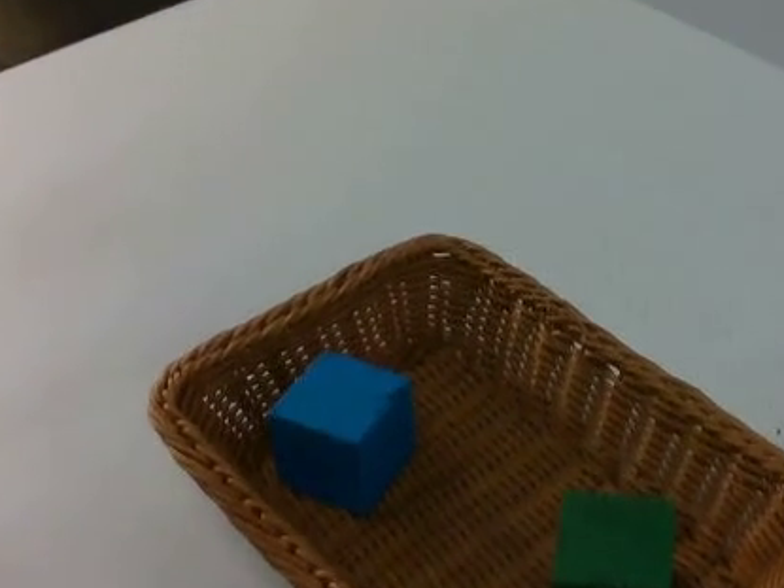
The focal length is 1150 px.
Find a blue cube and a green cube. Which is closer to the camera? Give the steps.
Blue cube: pixel (340, 426), depth: about 52.0 cm
Green cube: pixel (614, 536), depth: about 47.3 cm
Comparison: 47.3 < 52.0
Answer: green cube
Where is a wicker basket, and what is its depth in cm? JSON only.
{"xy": [535, 403], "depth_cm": 59.3}
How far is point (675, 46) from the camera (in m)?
0.894
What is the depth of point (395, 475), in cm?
56.3
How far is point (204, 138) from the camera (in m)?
0.798
